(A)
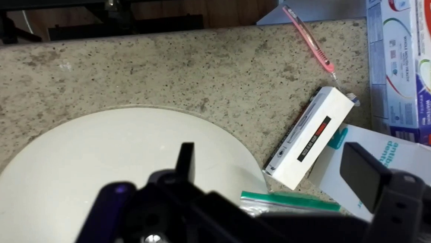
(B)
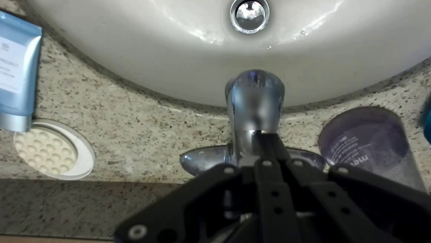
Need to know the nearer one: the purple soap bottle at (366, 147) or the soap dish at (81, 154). purple soap bottle
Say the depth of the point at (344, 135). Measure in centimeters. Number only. 25.3
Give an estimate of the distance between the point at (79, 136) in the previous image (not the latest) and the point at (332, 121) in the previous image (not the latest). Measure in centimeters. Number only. 36.7
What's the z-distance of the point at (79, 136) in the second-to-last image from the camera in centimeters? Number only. 38.9
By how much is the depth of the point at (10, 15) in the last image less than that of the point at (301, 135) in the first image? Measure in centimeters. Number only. 17.6
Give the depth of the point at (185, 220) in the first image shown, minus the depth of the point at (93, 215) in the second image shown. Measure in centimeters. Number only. -22.2
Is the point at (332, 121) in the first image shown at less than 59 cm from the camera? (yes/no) Yes.
